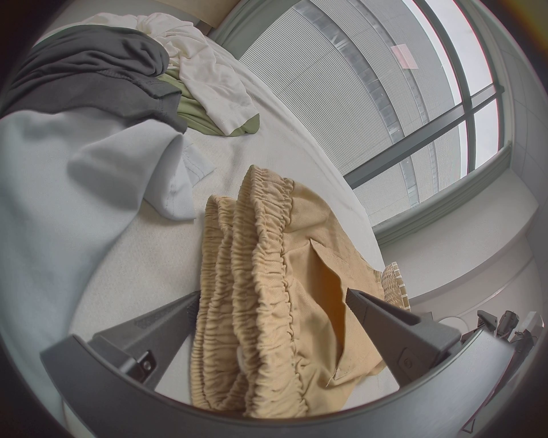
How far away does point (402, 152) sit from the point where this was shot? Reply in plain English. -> Point (402, 152) lies at roughly 93 cm from the camera.
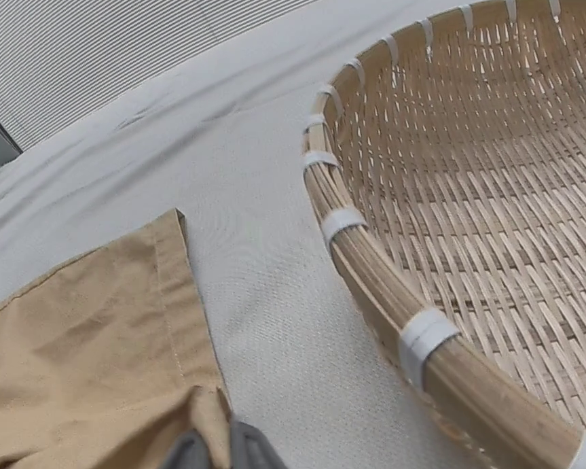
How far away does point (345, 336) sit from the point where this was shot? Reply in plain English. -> Point (345, 336) lies at roughly 15 cm from the camera.
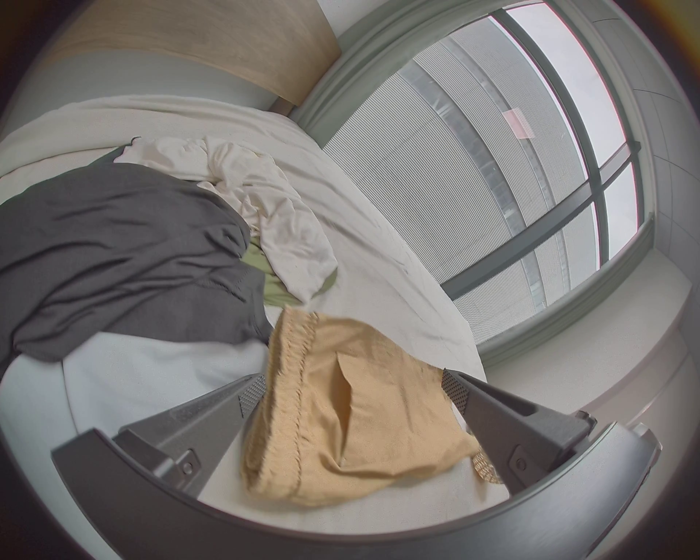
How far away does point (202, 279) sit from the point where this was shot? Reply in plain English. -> Point (202, 279) lies at roughly 14 cm from the camera.
